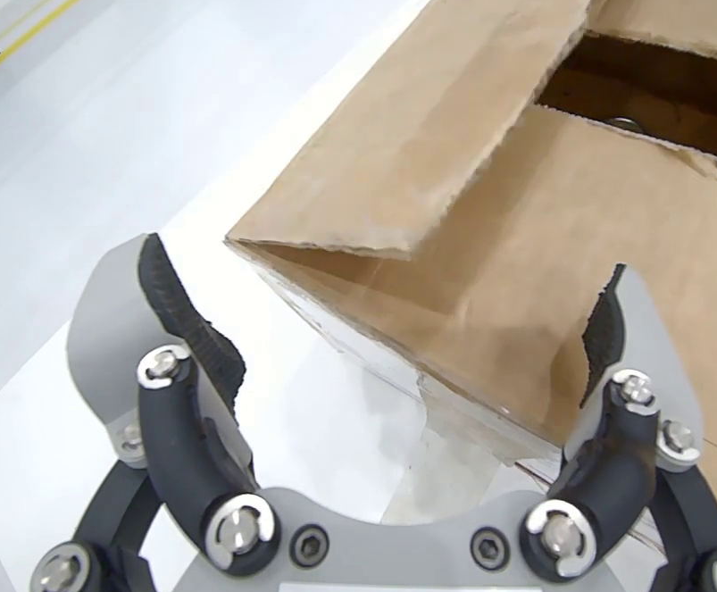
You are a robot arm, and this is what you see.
Seen from the camera, the spot at pixel (31, 17) lies at a depth of 210 cm.
The spot at pixel (281, 431) appears at a camera distance of 31 cm.
Comparing the spot at pixel (102, 55) with the spot at pixel (703, 2), the nearer to the camera is the spot at pixel (703, 2).
